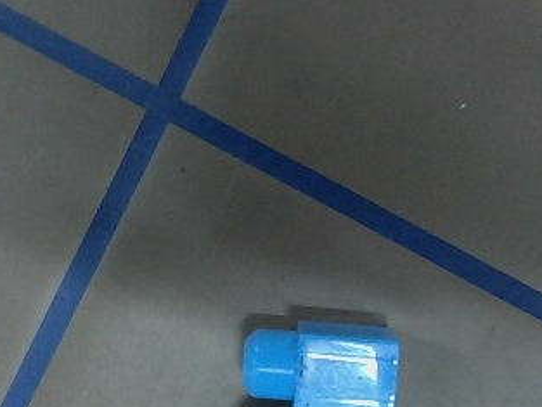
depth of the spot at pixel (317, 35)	30 cm
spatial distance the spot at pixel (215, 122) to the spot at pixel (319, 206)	5 cm
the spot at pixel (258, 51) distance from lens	30 cm
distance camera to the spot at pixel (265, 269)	31 cm
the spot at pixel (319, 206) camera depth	30 cm
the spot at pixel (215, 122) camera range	30 cm
